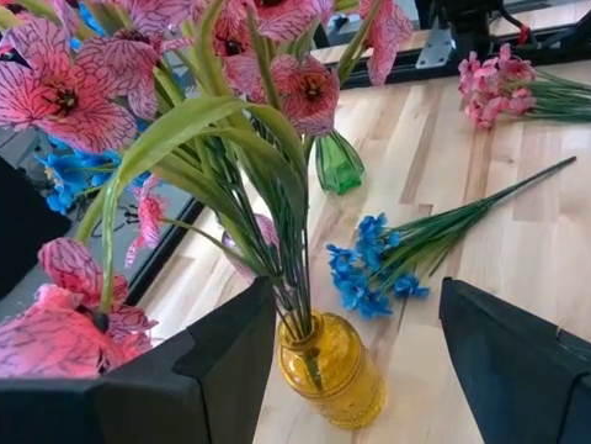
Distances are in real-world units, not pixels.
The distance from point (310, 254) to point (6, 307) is 98.5 inches.
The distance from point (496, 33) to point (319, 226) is 17.9 inches.
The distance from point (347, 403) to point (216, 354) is 10.4 inches.
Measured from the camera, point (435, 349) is 13.8 inches away.
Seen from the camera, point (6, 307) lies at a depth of 91.8 inches.
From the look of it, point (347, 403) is 11.7 inches from the camera.
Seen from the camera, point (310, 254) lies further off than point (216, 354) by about 16.6 inches.
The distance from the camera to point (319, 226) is 20.3 inches.
